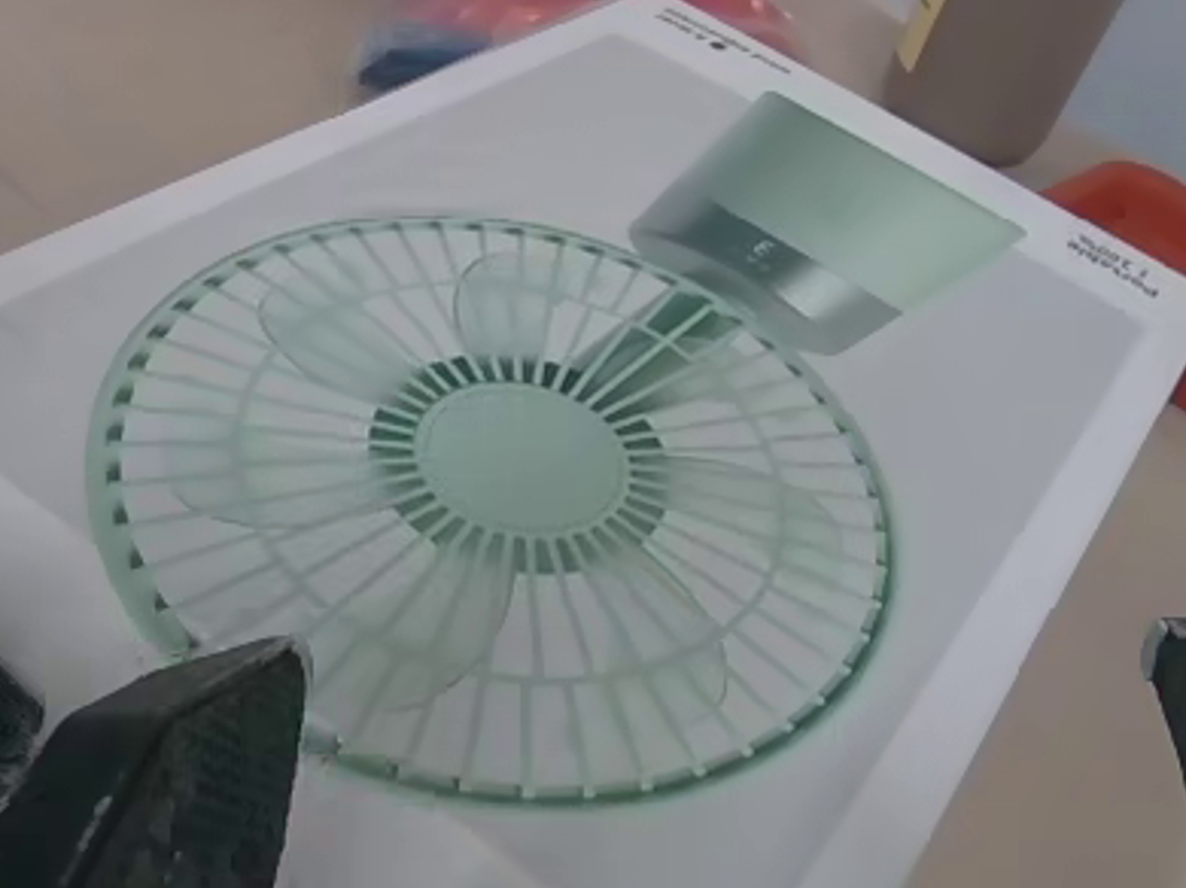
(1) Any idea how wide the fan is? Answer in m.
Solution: 0.104
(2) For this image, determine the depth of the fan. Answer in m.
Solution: 0.155
